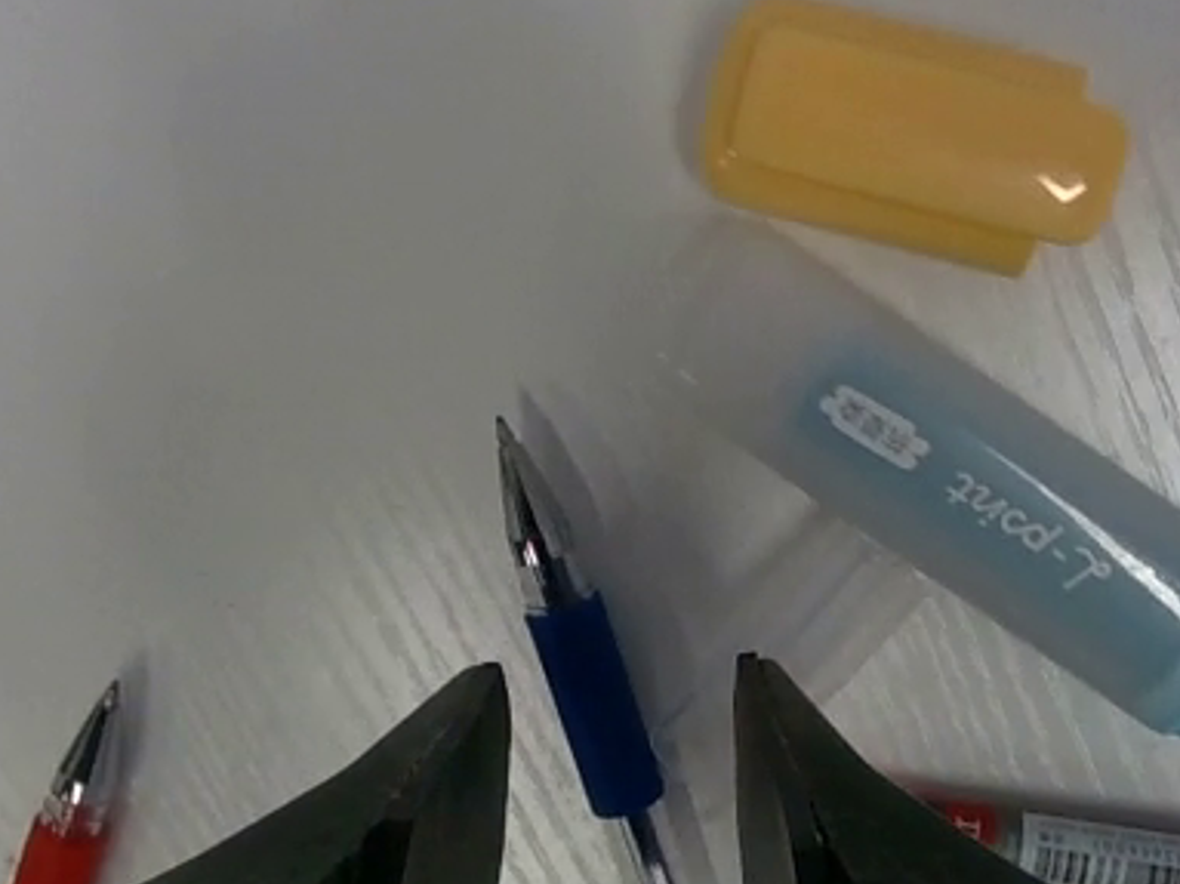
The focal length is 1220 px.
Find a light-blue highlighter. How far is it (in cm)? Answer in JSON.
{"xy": [873, 417], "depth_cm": 14.1}
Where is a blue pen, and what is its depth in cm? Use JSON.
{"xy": [571, 626], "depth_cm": 15.7}
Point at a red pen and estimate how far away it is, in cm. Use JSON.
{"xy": [63, 848], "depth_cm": 17.7}
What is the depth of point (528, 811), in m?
0.172
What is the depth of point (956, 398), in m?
0.141
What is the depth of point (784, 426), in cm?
14.5
